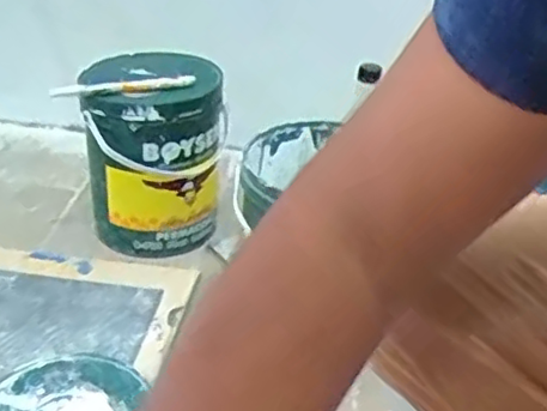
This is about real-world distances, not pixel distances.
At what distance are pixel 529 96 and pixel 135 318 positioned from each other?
65.7 cm

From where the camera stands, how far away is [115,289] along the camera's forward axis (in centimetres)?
89.0

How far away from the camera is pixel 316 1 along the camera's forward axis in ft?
3.568

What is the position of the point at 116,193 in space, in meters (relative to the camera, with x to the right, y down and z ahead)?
(-0.186, -0.014, 0.889)

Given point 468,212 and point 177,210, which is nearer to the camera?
point 468,212

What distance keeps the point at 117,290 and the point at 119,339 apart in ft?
0.299

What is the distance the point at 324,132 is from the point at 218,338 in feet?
1.829

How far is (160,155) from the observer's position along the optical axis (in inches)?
34.29

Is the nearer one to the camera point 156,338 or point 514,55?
point 514,55

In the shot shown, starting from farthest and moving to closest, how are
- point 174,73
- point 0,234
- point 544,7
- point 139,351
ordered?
point 0,234, point 174,73, point 139,351, point 544,7

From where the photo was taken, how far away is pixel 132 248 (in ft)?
3.109

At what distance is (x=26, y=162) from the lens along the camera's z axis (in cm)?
115.0

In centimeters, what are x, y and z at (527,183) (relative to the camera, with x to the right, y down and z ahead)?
(10.0, -0.8, 30.7)

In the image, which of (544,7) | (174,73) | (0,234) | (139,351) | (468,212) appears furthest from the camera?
(0,234)

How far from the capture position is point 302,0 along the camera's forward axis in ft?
3.520

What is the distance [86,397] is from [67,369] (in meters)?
0.041

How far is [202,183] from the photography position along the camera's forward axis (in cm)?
93.1

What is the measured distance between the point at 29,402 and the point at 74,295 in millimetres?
184

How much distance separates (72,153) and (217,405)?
0.911 metres

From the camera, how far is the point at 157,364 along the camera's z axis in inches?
30.25

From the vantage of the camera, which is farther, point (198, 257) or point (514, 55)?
point (198, 257)

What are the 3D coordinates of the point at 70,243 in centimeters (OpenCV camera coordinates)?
(-27.4, 5.1, 100.1)

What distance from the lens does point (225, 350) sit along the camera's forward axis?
322 millimetres
